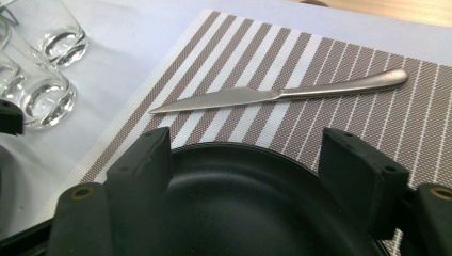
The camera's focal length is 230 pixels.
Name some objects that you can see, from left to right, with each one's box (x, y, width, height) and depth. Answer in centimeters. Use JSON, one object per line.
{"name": "clear drinking glass", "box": [0, 18, 77, 110], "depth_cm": 25.5}
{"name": "clear drinking glass", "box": [1, 0, 87, 67], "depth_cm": 28.9}
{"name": "striped placemat", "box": [36, 11, 416, 211], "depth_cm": 18.1}
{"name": "silver table knife", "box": [149, 69, 259, 45], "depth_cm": 19.8}
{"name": "black plate", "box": [156, 143, 231, 112], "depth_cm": 17.0}

